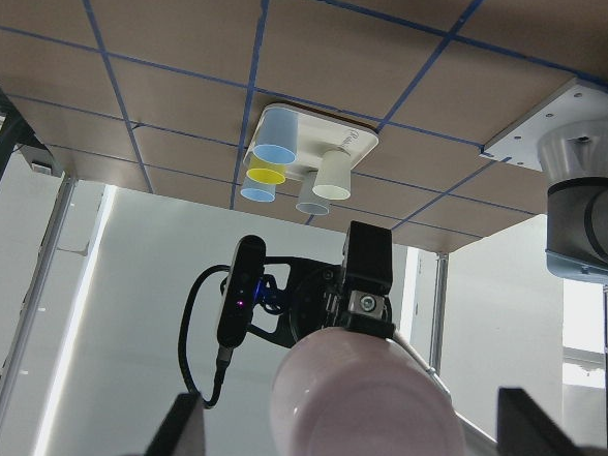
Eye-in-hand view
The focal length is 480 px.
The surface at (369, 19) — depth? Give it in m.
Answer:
around 0.606 meters
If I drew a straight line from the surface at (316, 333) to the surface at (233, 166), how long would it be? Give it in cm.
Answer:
around 86.7 centimeters
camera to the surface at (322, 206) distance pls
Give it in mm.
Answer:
around 1103 millimeters
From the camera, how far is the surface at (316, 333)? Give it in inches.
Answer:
around 12.7 inches
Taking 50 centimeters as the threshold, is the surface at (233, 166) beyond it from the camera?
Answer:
yes
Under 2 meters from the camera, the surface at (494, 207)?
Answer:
yes
